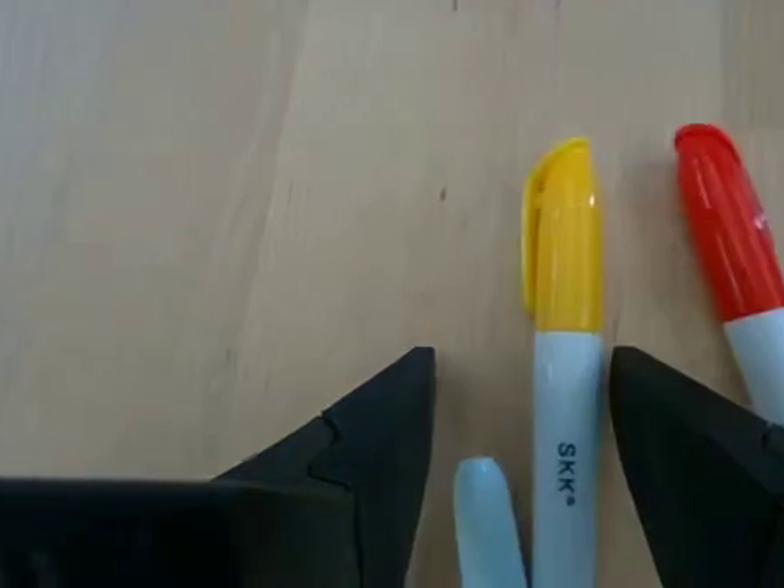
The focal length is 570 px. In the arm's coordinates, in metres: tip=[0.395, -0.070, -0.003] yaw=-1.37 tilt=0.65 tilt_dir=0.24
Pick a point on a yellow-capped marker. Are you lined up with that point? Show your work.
Yellow-capped marker: at (562, 289)
Going straight down, the gripper lands at: (513, 376)
Gap right in the image: about 0.009 m
Gap up in the image: about 0.014 m
Image right, in the arm's axes = (cos(yaw), sin(yaw)) = (cos(-1.37), sin(-1.37)) = (0.199, -0.980)
Image up, in the arm's axes = (-sin(yaw), cos(yaw)) = (0.980, 0.199)
Move = gap right * image right + gap up * image up = 0.009 * (0.199, -0.980) + 0.014 * (0.980, 0.199) = (0.016, -0.006) m
New position = tip + move = (0.395, -0.070) + (0.016, -0.006) = (0.411, -0.076) m
Length of the move = sqrt(0.016^2 + (-0.006)^2) = 0.017 m
Lined up (within 0.02 m)? 0.017 < 0.02, so yes
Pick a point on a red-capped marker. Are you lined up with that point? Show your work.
Red-capped marker: at (737, 256)
Going straight down, the gripper lands at: (513, 376)
Gap right in the image: about 0.041 m
Gap up in the image: about 0.020 m
Image right, in the arm's axes = (cos(yaw), sin(yaw)) = (cos(-1.37), sin(-1.37)) = (0.199, -0.980)
Image up, in the arm's axes = (-sin(yaw), cos(yaw)) = (0.980, 0.199)
Move = gap right * image right + gap up * image up = 0.041 * (0.199, -0.980) + 0.020 * (0.980, 0.199) = (0.028, -0.036) m
New position = tip + move = (0.395, -0.070) + (0.028, -0.036) = (0.423, -0.106) m
Length of the move = sqrt(0.028^2 + (-0.036)^2) = 0.046 m
Lined up (within 0.02 m)? 0.046 >= 0.02, so no
